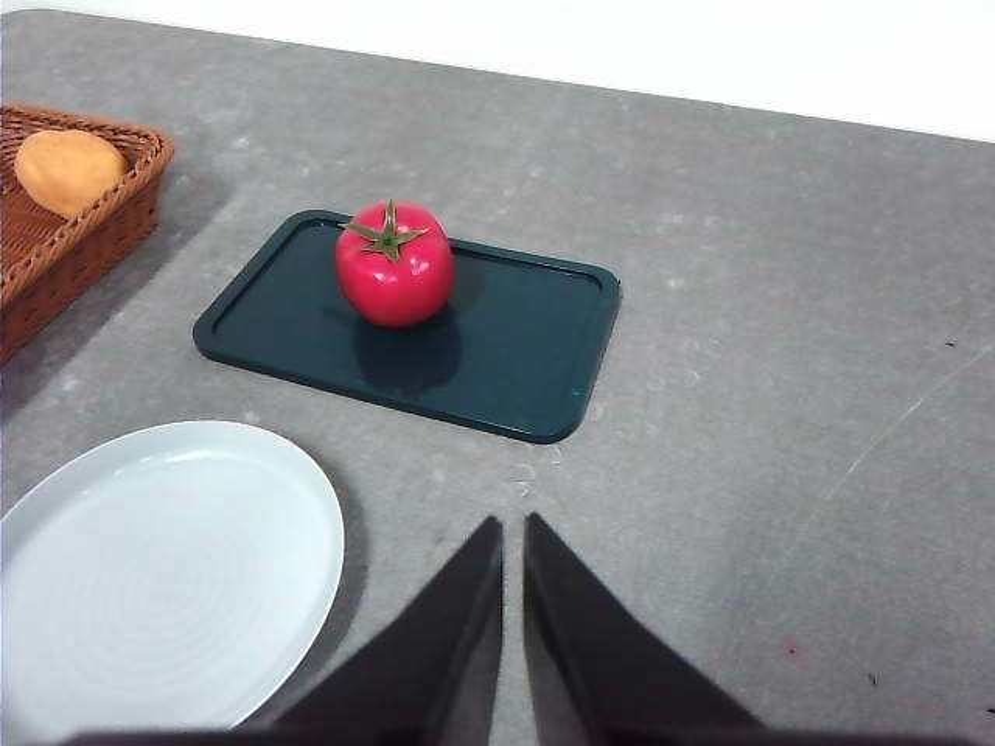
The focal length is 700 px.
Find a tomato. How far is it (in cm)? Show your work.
Position in the image: (395, 263)
Opposite edges: (380, 204), (410, 325)
Size in pixels = √((410 - 380)² + (325 - 204)²) = 125 px
Physical size ≈ 8.3 cm
Distance from the camera = focal length · physical size / size in pixels = 700 · 8.3 / 125 = 46.5 cm
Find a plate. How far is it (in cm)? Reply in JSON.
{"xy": [94, 653], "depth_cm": 33.1}
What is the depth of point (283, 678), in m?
0.315
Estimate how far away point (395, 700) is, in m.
0.070
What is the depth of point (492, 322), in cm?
47.9
